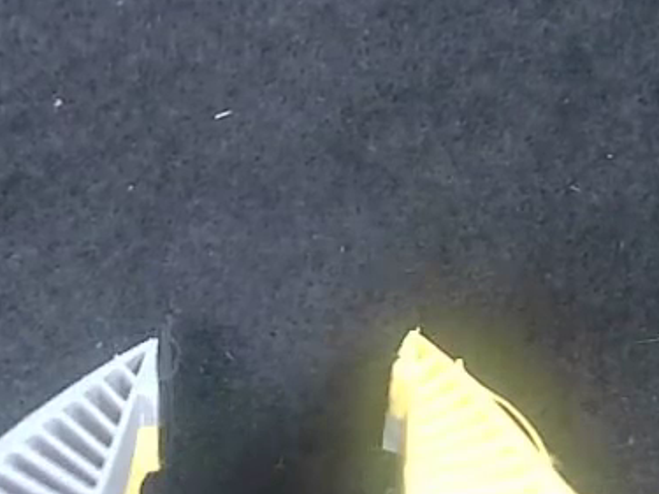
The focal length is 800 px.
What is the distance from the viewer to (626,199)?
150mm

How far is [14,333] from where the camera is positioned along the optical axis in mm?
130

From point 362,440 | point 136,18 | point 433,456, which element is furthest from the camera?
point 362,440

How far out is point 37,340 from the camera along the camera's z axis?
13.1 cm

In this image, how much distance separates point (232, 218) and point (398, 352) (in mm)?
38

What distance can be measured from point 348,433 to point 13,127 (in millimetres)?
79

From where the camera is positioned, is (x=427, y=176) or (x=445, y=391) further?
(x=427, y=176)

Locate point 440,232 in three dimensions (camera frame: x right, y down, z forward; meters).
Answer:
(0.019, -0.002, 0.143)

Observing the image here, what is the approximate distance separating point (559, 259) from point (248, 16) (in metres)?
0.07

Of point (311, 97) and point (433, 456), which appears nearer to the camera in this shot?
point (433, 456)

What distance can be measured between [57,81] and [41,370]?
4.8 cm

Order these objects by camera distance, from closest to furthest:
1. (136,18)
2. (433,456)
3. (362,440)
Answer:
1. (433,456)
2. (136,18)
3. (362,440)

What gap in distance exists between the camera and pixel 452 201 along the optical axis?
0.466ft

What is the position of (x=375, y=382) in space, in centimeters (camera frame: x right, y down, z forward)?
(0.8, 2.4, 14.5)

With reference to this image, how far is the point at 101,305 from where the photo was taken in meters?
0.13

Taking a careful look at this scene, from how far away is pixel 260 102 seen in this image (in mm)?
132

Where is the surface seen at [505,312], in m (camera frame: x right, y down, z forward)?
(0.032, 0.012, 0.148)

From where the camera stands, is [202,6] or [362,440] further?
[362,440]

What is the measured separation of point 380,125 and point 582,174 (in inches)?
1.50

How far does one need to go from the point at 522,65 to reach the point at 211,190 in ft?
0.19

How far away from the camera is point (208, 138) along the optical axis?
5.15 inches

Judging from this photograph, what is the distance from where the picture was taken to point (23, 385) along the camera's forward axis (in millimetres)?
132

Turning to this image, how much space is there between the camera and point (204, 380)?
13.9 centimetres
